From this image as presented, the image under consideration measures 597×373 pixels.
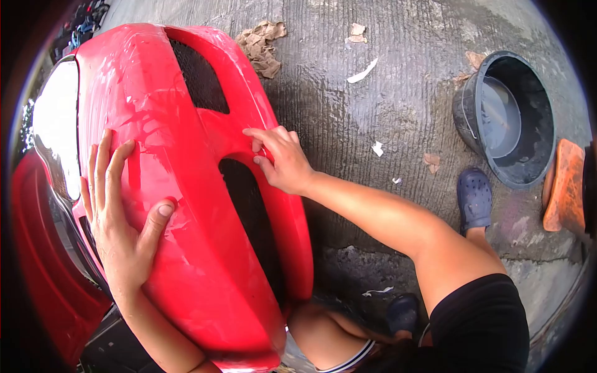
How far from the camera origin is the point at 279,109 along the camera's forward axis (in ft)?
1.907

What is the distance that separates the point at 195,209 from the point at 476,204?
63.7cm

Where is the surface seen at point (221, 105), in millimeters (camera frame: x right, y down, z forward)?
(-176, -177, 345)

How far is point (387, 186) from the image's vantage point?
54.1cm

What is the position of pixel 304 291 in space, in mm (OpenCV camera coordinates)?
(-4, 300, 513)

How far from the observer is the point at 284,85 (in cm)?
54.4

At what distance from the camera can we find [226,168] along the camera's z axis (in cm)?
33.4

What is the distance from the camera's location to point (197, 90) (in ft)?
0.918

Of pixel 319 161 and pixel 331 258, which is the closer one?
pixel 319 161

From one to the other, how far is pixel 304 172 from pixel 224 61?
30.6 cm

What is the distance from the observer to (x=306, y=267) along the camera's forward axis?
0.483 meters

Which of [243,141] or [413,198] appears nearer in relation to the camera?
[243,141]

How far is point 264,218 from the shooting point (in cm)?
43.9

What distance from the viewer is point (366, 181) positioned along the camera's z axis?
0.564 meters

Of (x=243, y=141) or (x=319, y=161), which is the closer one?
(x=243, y=141)

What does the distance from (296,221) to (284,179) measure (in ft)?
0.435

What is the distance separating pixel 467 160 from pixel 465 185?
8.0 centimetres

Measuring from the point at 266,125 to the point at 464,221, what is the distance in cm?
60.9

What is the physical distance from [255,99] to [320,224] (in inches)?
18.76

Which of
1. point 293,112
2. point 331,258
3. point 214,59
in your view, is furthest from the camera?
point 331,258

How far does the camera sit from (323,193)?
0.338 m

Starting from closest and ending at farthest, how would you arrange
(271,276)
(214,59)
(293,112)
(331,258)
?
(214,59) < (271,276) < (293,112) < (331,258)

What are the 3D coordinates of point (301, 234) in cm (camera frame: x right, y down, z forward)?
(-0.9, 10.5, 44.4)
